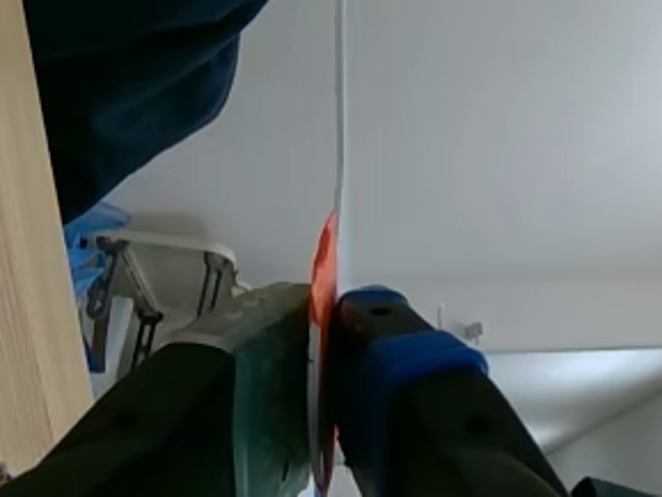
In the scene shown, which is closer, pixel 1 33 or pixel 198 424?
pixel 198 424

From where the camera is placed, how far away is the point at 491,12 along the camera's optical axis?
4.610 feet

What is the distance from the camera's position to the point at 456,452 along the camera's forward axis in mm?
85

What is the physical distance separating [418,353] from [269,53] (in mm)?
1485

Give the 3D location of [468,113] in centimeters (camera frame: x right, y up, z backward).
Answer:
(26.3, 25.6, -170.5)

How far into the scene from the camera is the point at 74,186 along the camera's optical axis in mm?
636

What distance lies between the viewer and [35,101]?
18.99 inches

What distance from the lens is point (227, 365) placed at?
99 mm

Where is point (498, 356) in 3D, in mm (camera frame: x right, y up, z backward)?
(492, -317, -2597)

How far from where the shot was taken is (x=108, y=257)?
215.6cm

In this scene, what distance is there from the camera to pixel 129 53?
0.569 metres

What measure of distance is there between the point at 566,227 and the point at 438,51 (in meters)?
0.862

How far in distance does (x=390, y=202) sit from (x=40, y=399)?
66.09 inches

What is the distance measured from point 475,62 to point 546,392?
149.7 cm

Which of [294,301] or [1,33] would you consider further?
[1,33]

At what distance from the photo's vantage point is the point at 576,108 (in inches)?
65.94

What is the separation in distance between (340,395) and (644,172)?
6.305ft

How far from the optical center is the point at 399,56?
1.534m

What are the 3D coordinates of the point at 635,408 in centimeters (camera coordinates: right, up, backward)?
(96.5, -50.7, -274.8)

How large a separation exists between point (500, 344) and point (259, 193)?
0.934 meters

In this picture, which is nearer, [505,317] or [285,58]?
[285,58]

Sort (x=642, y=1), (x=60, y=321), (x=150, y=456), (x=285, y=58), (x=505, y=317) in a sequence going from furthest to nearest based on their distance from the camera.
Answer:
1. (x=505, y=317)
2. (x=285, y=58)
3. (x=642, y=1)
4. (x=60, y=321)
5. (x=150, y=456)

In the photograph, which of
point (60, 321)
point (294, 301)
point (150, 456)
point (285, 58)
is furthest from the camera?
point (285, 58)
